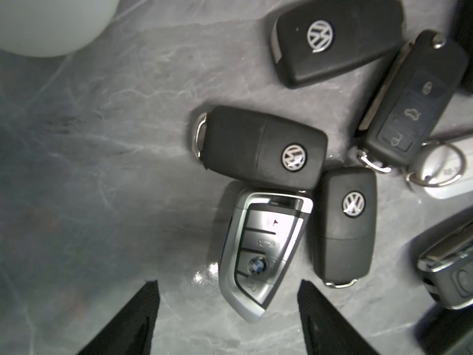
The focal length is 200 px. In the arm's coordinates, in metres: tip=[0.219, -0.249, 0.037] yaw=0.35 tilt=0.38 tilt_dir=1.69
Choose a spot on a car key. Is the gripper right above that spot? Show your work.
Car key: at (270, 216)
Going straight down, the gripper lands at: (231, 276)
Error right in the image ≈ 0.021 m
Error up in the image ≈ 0.031 m
Image right, in the arm's axes = (cos(yaw), sin(yaw)) = (cos(0.35), sin(0.35)) = (0.939, 0.343)
Image up, in the arm's axes = (-sin(yaw), cos(yaw)) = (-0.343, 0.939)
Move = error right × image right + error up × image up = 0.021 × (0.939, 0.343) + 0.031 × (-0.343, 0.939) = (0.009, 0.036) m
Target = tip + move = (0.219, -0.249) + (0.009, 0.036) = (0.228, -0.213) m
Distance to move = √(0.009² + 0.036²) = 0.037 m
Lined up (within 0.02 m)? 0.037 ≥ 0.02, so no
